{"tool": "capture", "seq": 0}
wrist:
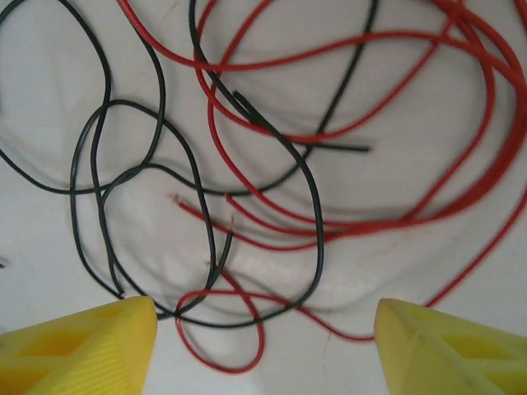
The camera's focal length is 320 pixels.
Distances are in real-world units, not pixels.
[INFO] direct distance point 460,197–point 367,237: 2 inches.
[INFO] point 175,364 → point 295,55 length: 9 inches.
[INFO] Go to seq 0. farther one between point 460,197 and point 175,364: Point 175,364.
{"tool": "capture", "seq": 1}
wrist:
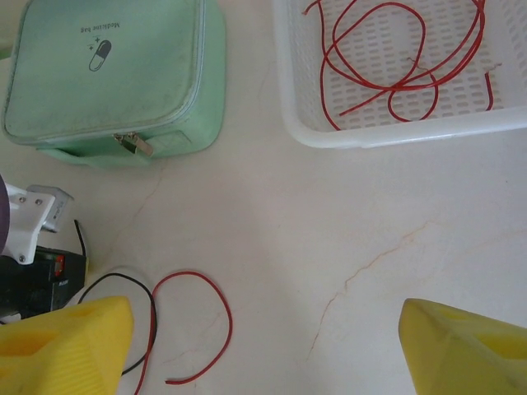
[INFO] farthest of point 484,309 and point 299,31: Point 299,31.
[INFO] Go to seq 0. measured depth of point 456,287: 6 inches.
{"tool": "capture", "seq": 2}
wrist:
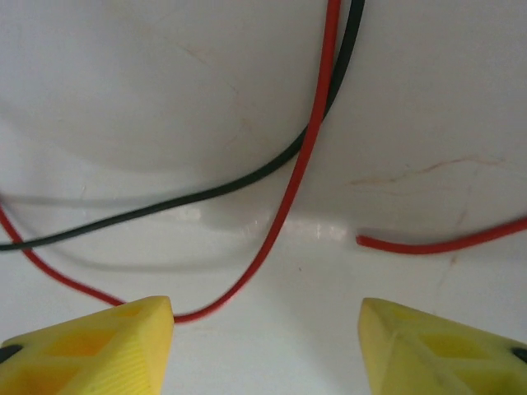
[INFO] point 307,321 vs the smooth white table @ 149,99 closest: The smooth white table @ 149,99.
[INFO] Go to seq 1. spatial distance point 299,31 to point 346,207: 8 inches.
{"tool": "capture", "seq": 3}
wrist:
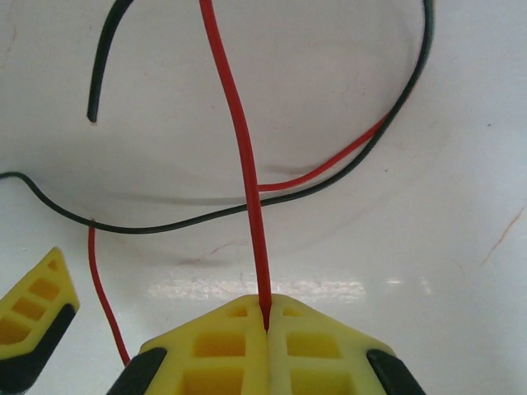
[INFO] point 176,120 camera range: 6 inches.
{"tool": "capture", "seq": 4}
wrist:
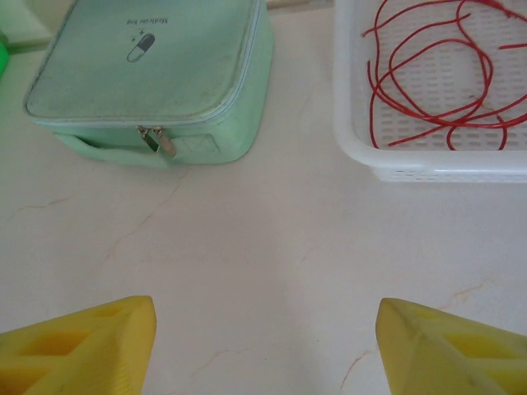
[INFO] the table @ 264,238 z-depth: 13 inches.
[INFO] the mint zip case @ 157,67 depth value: 13 inches.
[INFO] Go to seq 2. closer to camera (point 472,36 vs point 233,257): Point 472,36.
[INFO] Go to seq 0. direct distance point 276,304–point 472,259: 4 inches.
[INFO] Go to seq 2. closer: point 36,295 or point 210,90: Point 210,90.
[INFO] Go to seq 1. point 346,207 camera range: 14 inches.
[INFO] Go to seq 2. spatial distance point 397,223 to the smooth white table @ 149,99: 3 inches.
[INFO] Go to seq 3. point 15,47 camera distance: 7 inches.
